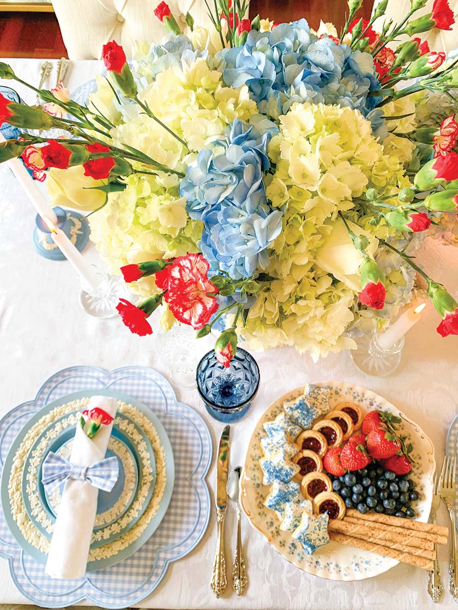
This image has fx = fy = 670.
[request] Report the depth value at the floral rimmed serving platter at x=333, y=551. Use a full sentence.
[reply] The distance between the camera and the floral rimmed serving platter at x=333, y=551 comes out to 89.1 centimetres.
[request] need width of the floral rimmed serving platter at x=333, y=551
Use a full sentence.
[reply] The span of the floral rimmed serving platter at x=333, y=551 from edge to edge is 26.3 centimetres.
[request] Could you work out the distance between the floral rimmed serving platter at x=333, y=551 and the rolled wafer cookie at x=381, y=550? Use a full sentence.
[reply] The estimated distance from the rolled wafer cookie at x=381, y=550 to the floral rimmed serving platter at x=333, y=551 is 6.3 centimetres.
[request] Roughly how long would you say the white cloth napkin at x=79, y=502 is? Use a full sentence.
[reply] The object referred to as the white cloth napkin at x=79, y=502 is roughly 24.4 centimetres long.
